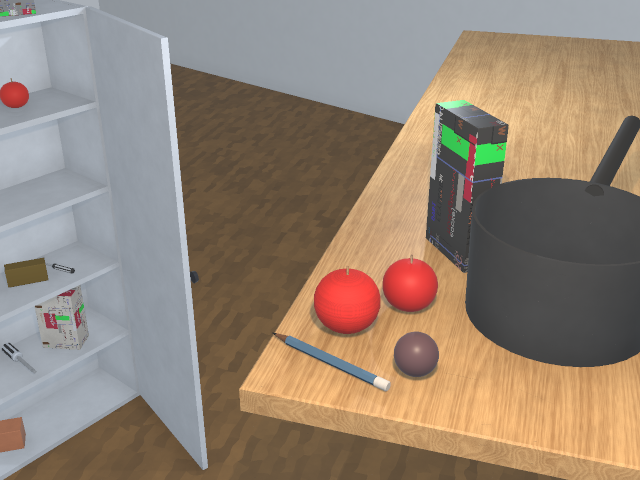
range the pot at pixel <553, 291> to the pencil at pixel <335, 362>:
215 mm
distance camera to the pencil at pixel <335, 362>:
735 mm
direct distance the box at pixel <461, 173>–point <493, 327>:
189 mm
distance camera to the pot at pixel <553, 291>:
708 mm
estimated depth of the box at pixel <461, 173>:
864 mm
the ball at pixel <416, 354> distance from viewpoint:
703 mm
sensor-to-point <466, 237> distance:
878 mm
